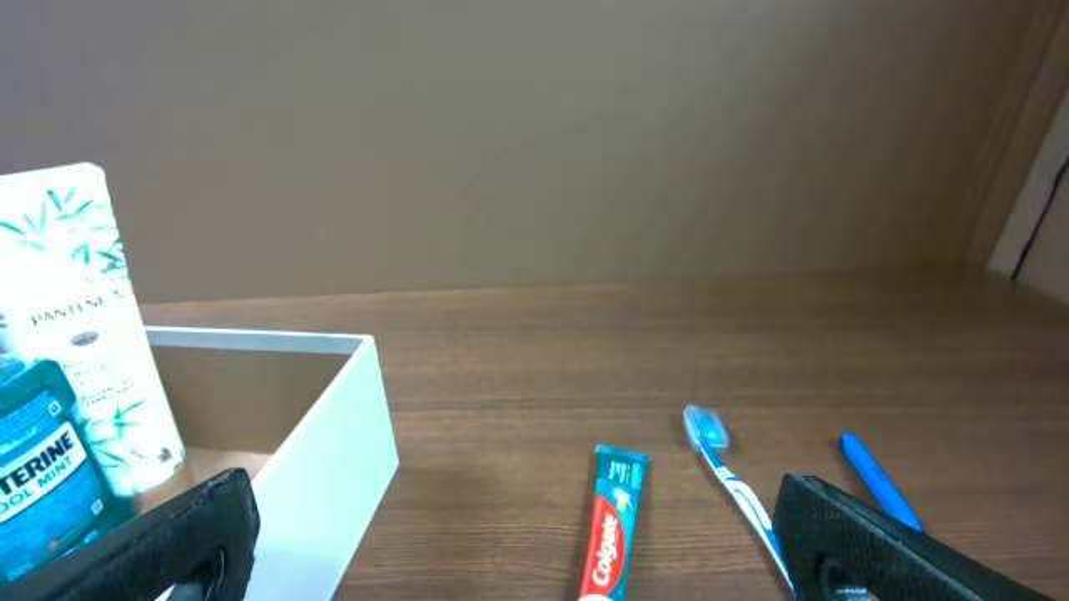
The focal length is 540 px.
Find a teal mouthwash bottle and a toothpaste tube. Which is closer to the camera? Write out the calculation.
Teal mouthwash bottle: pixel (60, 510), depth ≈ 26.3 cm
Toothpaste tube: pixel (622, 464), depth ≈ 35.0 cm
Comparison: 26.3 < 35.0
Closer: teal mouthwash bottle
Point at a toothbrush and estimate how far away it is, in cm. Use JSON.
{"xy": [707, 433], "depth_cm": 37.2}
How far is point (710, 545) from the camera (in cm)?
30.3
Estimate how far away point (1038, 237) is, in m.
0.578
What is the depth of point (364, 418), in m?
0.316
